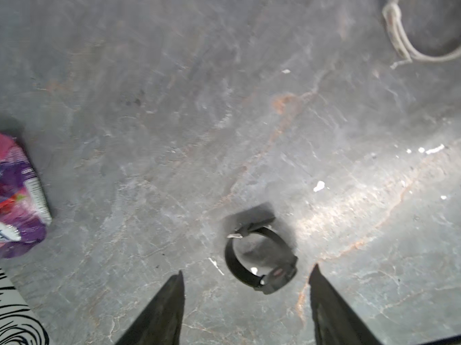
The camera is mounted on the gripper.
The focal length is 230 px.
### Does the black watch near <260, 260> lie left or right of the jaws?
right

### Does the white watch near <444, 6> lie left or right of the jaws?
right

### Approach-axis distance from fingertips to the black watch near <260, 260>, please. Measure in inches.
4.4 inches

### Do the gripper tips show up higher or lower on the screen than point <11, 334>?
higher

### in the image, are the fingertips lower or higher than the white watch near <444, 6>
lower

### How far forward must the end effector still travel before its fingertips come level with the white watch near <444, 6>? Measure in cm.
13.8 centimetres

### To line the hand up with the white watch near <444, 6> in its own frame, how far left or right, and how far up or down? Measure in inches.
right: 5.9 inches, up: 4.1 inches

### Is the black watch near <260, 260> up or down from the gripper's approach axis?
down

